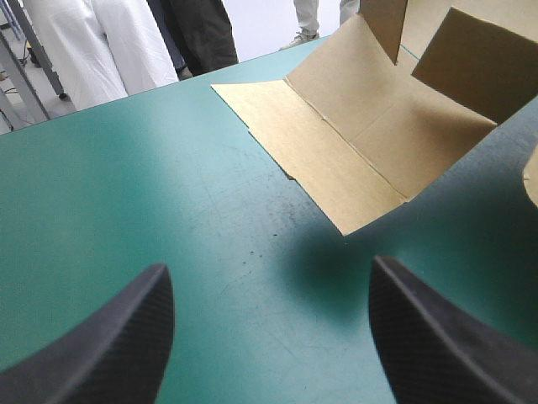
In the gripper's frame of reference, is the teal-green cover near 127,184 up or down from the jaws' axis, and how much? Down by 11.4 cm
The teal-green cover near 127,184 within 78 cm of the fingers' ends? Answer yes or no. Yes
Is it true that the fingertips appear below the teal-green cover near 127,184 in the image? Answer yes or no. Yes
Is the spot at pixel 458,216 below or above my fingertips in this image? Above
